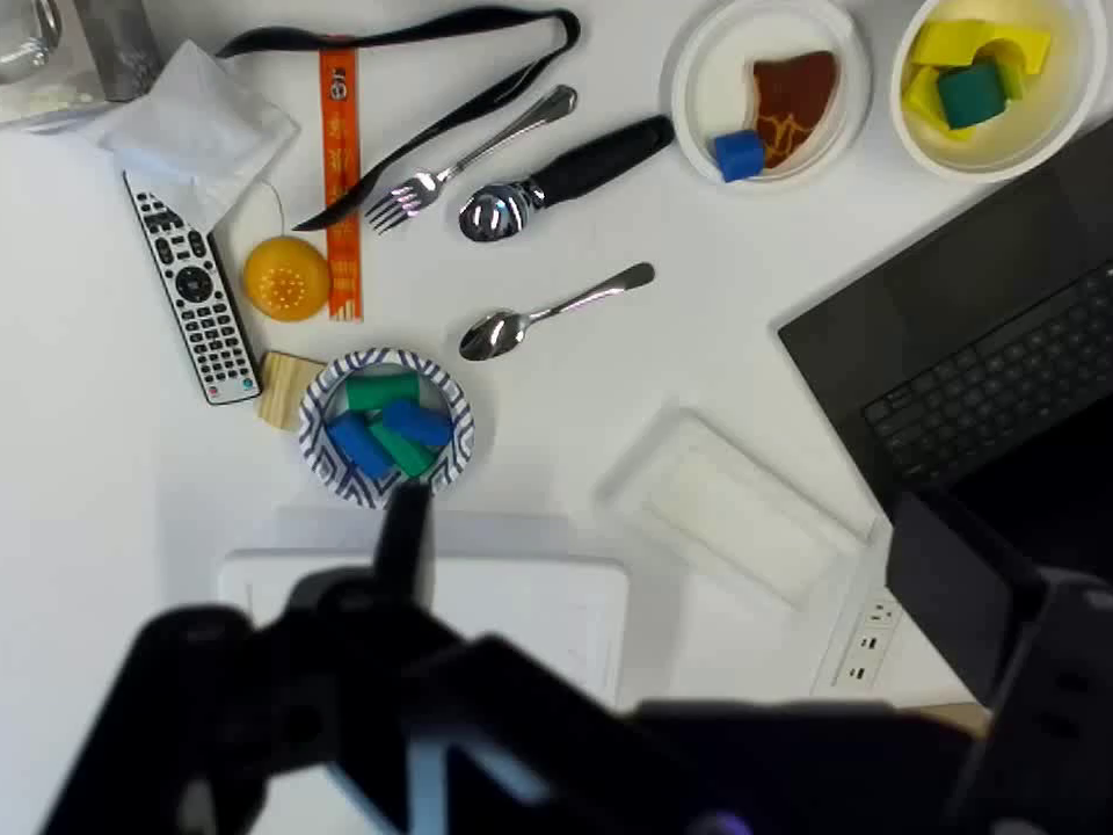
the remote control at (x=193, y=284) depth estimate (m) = 0.693
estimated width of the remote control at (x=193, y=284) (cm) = 4.8
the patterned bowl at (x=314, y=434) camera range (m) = 0.756
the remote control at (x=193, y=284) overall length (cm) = 16.9
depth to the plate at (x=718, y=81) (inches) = 25.9
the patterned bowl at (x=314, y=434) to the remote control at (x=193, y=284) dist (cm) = 16.2
